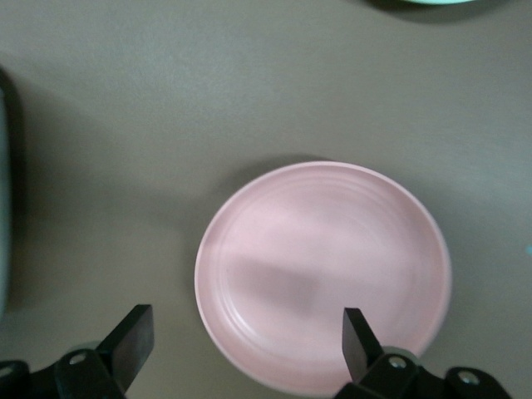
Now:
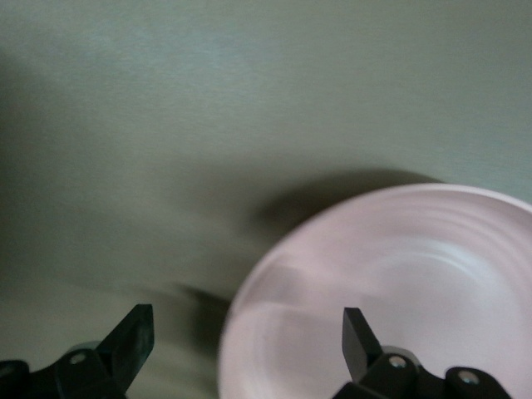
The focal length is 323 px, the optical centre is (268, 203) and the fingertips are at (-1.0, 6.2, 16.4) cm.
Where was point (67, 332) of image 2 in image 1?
[101, 286]
